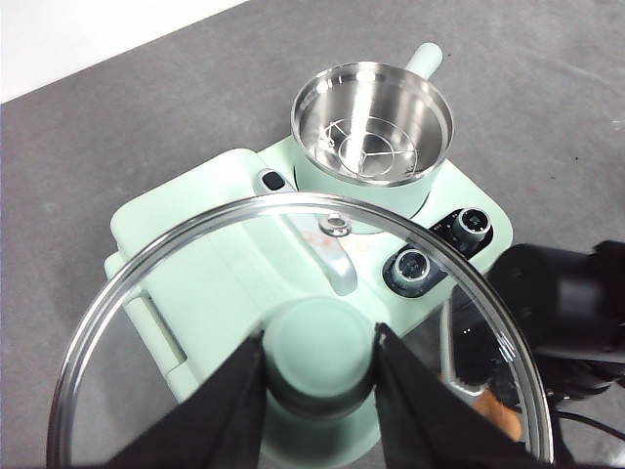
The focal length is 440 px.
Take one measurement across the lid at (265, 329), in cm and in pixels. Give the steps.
True span ≈ 15.2 cm
Edges: (77, 329), (515, 329)
Span in pixels = 515 - 77 = 438 px
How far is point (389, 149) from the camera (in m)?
0.477
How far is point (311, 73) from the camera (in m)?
0.650
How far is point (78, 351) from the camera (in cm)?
14.4
